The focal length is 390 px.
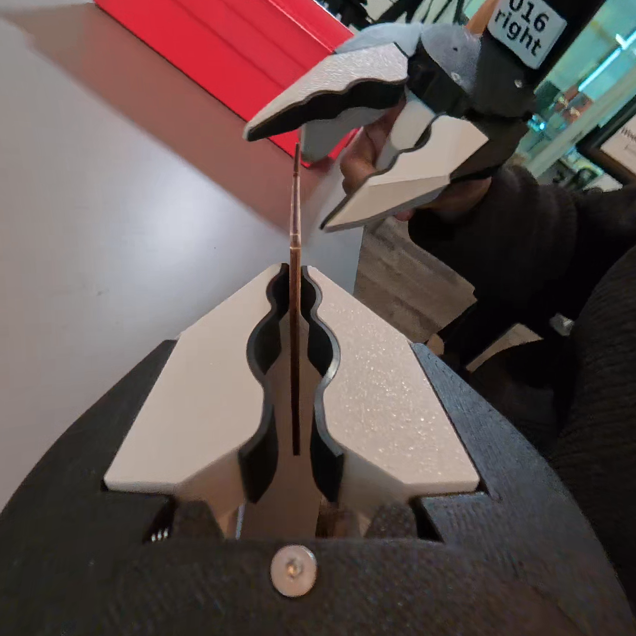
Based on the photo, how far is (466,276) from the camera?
377 mm

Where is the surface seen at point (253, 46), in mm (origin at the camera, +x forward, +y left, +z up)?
(346, 60, 251)

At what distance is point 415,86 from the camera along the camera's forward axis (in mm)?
212

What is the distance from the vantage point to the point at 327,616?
0.048 metres

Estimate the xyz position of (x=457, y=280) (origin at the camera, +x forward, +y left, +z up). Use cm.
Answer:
(259.0, -90.4, 25.8)

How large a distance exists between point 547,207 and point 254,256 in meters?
0.258

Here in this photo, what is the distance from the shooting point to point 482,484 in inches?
2.65

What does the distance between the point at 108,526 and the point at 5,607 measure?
0.014m

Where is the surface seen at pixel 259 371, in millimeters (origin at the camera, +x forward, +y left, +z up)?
(92, 14, -12)

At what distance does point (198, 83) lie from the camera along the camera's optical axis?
15.06 inches

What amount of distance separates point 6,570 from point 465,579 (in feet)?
0.202

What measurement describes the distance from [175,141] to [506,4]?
23.6cm

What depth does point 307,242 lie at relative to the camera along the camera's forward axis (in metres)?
0.325

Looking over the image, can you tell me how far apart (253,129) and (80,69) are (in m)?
0.225

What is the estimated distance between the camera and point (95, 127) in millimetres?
256

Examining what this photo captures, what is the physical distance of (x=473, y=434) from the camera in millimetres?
75

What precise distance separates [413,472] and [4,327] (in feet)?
0.548

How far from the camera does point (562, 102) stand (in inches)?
183.91
